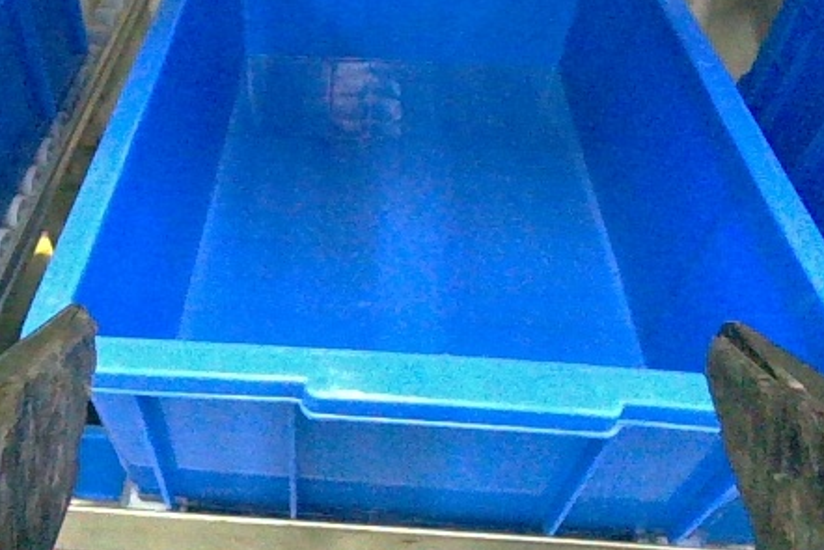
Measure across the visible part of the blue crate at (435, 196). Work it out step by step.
Actual size ≈ 35.7 cm
Edge pixels: (82, 191), (815, 229)
Apparent size = √((815 - 82)² + (229 - 191)²) = 734 px
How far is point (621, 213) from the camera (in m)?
0.564
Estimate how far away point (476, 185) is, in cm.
62.9
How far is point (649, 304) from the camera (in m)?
0.501
